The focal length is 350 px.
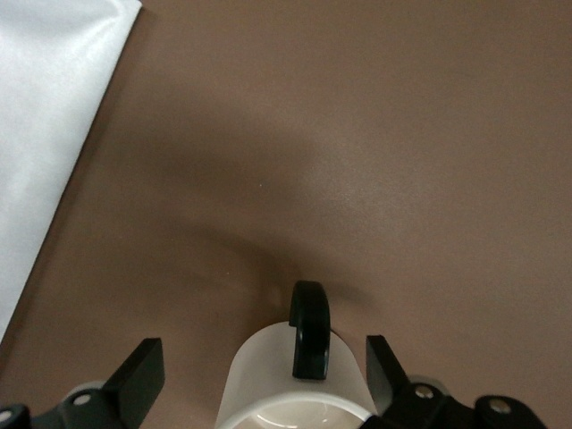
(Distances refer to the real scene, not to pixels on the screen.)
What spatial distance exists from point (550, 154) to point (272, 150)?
0.182 metres

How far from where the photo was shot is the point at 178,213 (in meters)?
0.225

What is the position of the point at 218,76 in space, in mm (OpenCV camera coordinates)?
(-43, -87, 214)

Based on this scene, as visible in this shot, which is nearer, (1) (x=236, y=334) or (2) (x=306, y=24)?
(2) (x=306, y=24)

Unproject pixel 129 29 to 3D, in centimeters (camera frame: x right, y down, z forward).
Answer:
(-9.7, -11.4, 20.9)

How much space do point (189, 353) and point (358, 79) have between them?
8.42 inches

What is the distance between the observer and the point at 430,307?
0.779 ft

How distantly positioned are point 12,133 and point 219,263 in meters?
0.154

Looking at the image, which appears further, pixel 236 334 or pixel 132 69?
pixel 236 334

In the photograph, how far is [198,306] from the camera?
0.234 meters

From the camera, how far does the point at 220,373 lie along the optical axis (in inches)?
9.46

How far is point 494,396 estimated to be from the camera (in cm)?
10.0

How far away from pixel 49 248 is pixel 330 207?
0.615ft

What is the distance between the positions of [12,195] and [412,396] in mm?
255

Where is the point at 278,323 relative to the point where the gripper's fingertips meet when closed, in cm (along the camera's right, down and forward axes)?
(0.4, 1.4, 7.3)

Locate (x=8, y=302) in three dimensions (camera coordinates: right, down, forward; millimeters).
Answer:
(-188, 58, 231)

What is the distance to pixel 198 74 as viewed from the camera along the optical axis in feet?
0.701

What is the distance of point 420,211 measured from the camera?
0.748ft

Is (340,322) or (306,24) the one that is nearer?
(306,24)

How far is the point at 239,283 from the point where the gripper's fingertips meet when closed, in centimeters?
7.3

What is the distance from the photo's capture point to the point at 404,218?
0.228 m

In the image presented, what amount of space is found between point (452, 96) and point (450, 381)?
197 mm

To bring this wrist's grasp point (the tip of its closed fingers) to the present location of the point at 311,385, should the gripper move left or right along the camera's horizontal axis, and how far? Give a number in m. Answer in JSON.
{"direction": "right", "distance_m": 0.022}

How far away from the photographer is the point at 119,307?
233mm

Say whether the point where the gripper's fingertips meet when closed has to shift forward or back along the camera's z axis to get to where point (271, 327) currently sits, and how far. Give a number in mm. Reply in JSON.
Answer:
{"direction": "forward", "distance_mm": 69}
